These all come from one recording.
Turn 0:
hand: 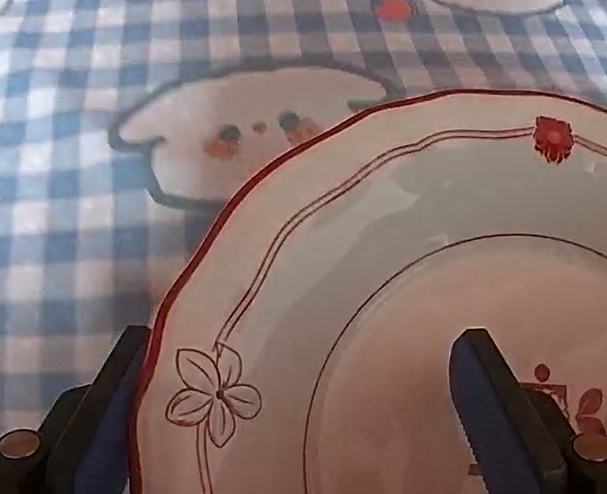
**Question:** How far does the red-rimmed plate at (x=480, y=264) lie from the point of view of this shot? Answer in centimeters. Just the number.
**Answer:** 13.8

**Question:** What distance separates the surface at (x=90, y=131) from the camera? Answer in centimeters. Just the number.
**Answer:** 22.6

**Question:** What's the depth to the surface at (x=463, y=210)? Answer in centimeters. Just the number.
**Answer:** 13.5

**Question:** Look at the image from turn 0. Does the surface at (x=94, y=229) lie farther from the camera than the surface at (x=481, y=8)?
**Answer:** Nope

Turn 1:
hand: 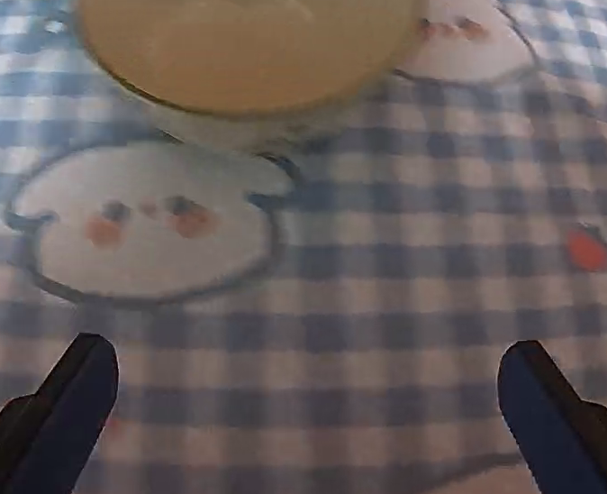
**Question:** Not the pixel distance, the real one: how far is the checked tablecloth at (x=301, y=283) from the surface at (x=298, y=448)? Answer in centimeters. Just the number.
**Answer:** 6.3

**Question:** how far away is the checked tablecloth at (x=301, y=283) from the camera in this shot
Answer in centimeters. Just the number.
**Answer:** 21.5

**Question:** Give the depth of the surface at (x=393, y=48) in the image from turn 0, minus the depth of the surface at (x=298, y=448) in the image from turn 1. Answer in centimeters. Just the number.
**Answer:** 7.1

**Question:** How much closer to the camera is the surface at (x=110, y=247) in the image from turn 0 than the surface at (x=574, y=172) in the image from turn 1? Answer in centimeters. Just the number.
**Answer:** 4.3

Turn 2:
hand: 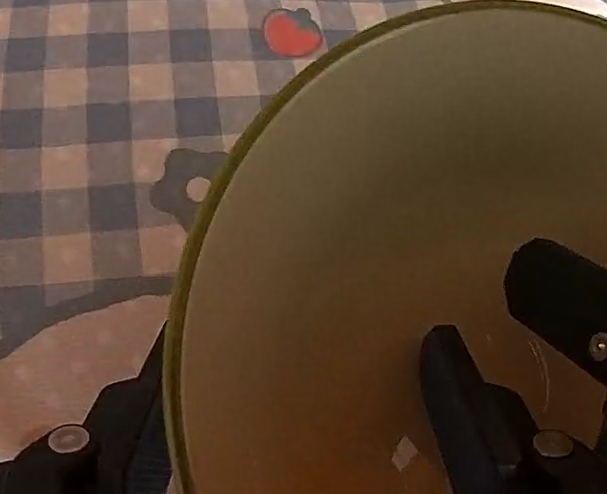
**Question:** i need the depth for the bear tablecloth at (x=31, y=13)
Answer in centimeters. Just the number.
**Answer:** 16.8

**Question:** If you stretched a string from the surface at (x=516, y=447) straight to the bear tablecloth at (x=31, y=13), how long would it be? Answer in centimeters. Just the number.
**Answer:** 19.5

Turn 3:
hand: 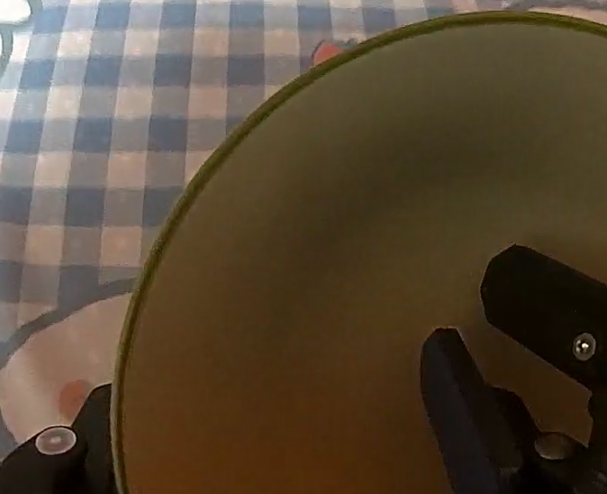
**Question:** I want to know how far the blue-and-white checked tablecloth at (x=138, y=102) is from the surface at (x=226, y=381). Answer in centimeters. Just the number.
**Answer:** 14.4

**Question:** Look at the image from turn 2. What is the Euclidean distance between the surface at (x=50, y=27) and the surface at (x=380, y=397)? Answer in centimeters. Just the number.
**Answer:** 16.0

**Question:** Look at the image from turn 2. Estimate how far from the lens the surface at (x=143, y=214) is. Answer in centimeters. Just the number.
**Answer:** 16.1

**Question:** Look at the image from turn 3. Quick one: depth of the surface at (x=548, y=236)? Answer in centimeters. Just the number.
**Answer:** 11.2

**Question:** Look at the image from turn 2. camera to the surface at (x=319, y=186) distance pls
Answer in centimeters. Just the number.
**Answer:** 9.3

